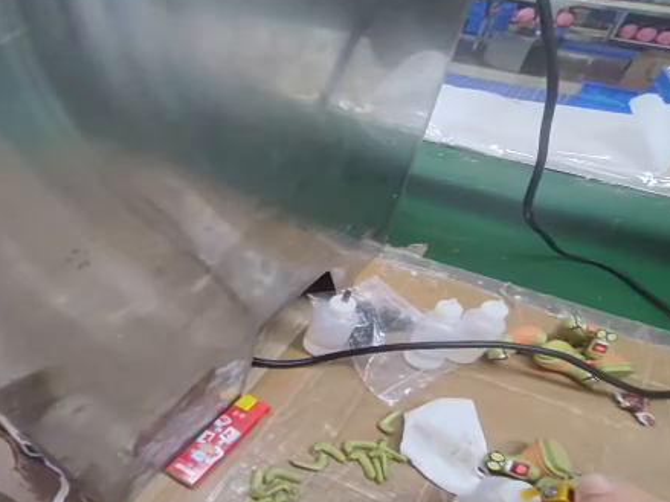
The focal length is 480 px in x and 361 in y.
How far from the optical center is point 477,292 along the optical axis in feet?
1.649

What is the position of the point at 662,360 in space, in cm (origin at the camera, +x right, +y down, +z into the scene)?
(30.2, 13.6, 45.2)

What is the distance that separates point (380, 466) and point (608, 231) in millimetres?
527

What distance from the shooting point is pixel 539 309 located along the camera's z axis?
0.492 metres

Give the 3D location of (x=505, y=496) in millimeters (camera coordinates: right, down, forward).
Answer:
(91, 175, 252)

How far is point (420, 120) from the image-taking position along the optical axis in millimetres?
426

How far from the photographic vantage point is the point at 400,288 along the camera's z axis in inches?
19.45

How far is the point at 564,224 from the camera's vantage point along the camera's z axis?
0.658 m

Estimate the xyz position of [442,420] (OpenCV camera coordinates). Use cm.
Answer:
(8.1, 17.1, 35.6)

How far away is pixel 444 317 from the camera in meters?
0.373

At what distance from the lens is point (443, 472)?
0.325 metres

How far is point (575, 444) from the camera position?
1.196ft

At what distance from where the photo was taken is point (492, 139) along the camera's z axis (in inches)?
35.27
